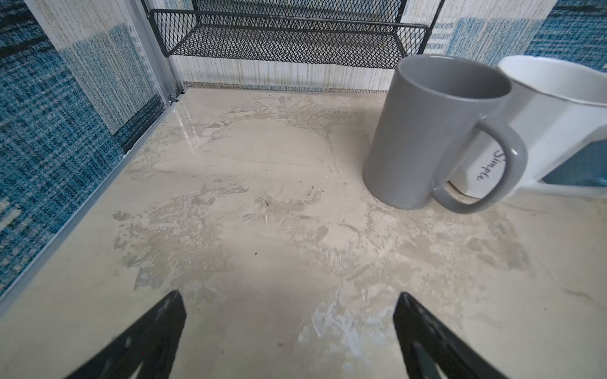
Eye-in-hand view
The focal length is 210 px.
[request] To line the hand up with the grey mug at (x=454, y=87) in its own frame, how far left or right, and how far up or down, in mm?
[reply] 146 millimeters right / 74 millimeters up
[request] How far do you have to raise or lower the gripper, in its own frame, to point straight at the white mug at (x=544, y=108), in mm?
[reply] 65 millimeters up
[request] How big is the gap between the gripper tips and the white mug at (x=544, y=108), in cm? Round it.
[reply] 21 centimeters
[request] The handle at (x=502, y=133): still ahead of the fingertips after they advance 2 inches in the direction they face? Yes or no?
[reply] yes
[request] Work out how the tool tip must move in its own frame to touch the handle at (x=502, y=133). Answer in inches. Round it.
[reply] 5 inches right / 2 inches up / 3 inches forward
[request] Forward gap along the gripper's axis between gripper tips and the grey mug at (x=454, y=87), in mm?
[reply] 146 millimeters
